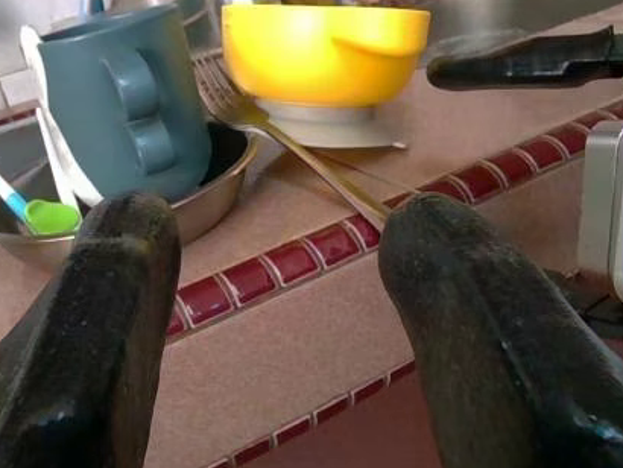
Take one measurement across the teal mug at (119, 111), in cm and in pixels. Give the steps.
True size ≈ 6.7 cm
Edges: (60, 126), (196, 93)
Size in pixels = √((196 − 60)² + (126 − 93)²) = 140 px
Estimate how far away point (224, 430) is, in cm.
25.0
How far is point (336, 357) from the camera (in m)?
0.263
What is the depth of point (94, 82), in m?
0.273
